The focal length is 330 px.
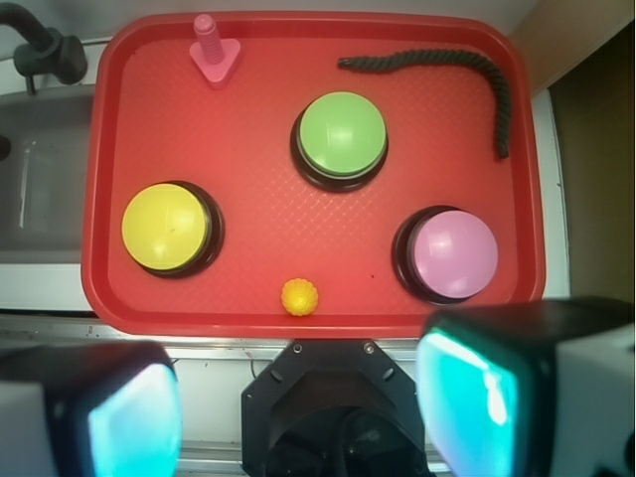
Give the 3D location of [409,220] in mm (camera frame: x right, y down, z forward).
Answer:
(94, -20, 284)

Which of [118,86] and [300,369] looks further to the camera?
[118,86]

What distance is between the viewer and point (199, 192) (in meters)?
0.28

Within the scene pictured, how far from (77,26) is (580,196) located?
20.75 inches

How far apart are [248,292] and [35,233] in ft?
0.70

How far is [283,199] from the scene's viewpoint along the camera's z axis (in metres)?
0.30

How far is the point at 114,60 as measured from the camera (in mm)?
298

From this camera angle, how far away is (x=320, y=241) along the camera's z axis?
293mm

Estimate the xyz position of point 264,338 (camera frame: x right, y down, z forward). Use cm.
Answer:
(-3.2, 8.1, 28.0)

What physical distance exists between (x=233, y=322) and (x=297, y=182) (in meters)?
0.14

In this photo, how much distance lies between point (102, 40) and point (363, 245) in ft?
1.10

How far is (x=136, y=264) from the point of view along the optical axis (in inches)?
11.34

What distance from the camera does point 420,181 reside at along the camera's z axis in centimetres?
29.9

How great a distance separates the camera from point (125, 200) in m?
0.29

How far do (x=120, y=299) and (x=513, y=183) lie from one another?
0.38 metres

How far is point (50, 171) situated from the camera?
0.30 metres

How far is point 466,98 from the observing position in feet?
1.01

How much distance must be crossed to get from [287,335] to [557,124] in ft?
1.11

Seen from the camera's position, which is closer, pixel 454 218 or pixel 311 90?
pixel 454 218

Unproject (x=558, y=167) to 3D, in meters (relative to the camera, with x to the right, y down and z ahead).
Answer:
(0.257, -0.076, 0.310)
